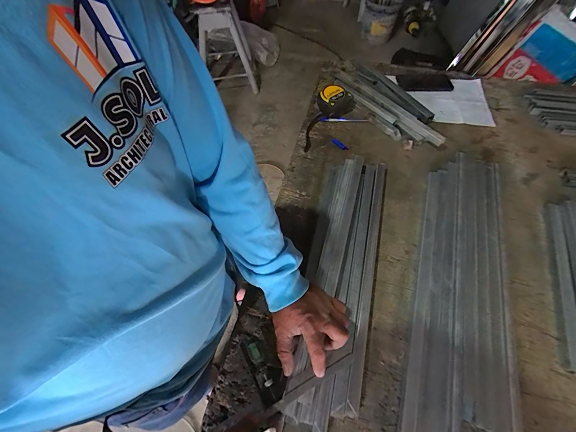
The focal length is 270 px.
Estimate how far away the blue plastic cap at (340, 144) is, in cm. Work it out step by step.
Edge pixels: (332, 138), (347, 150)
Real span: about 5.2 cm
Apparent span = sqrt((347 - 332)^2 + (150 - 138)^2) = 19 px
Distance = focal length * real span / apparent span = 270 * 5.2 / 19 = 73.9 cm
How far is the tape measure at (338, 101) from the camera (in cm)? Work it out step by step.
Edge pixels: (317, 102), (355, 102)
Real span: about 11.0 cm
Apparent span = 355 - 317 = 38 px
Distance = focal length * real span / apparent span = 270 * 11.0 / 38 = 78.2 cm
